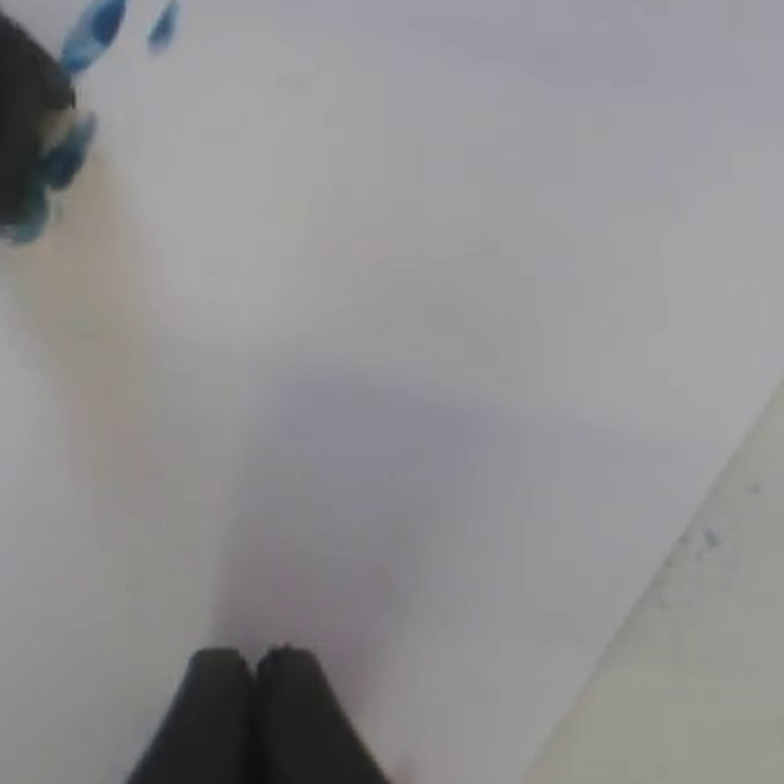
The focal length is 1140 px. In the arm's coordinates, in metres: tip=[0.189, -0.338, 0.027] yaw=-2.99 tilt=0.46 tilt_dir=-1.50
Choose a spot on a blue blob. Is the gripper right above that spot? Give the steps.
Blue blob: pixel (164, 29)
Spot straight below the gripper: (246, 720)
Gap right in the picture ≈ -0.010 m
Gap up in the picture ≈ 0.081 m
Picture right, in the arm's axes = (cos(yaw), sin(yaw)) = (cos(-2.99), sin(-2.99)) = (-0.989, -0.151)
Picture up, in the arm's axes = (-sin(yaw), cos(yaw)) = (0.151, -0.989)
Move = gap right × picture right + gap up × picture up = -0.010 × (-0.989, -0.151) + 0.081 × (0.151, -0.989) = (0.022, -0.079) m
Goal = tip + move = (0.189, -0.338) + (0.022, -0.079) = (0.211, -0.417) m
Length of the move = √(0.022² + (-0.079)²) = 0.082 m
Lined up (within 0.02 m)? 0.082 ≥ 0.02, so no
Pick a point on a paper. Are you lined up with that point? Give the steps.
Paper: pixel (417, 294)
Spot straight below the gripper: (246, 720)
Gap right in the picture ≈ 0.021 m
Gap up in the picture ≈ 0.049 m
Picture right, in the arm's axes = (cos(yaw), sin(yaw)) = (cos(-2.99), sin(-2.99)) = (-0.989, -0.151)
Picture up, in the arm's axes = (-sin(yaw), cos(yaw)) = (0.151, -0.989)
Move = gap right × picture right + gap up × picture up = 0.021 × (-0.989, -0.151) + 0.049 × (0.151, -0.989) = (-0.013, -0.052) m
Goal = tip + move = (0.189, -0.338) + (-0.013, -0.052) = (0.176, -0.390) m
Length of the move = √((-0.013)² + (-0.052)²) = 0.054 m
Lined up (within 0.02 m)? 0.054 ≥ 0.02, so no
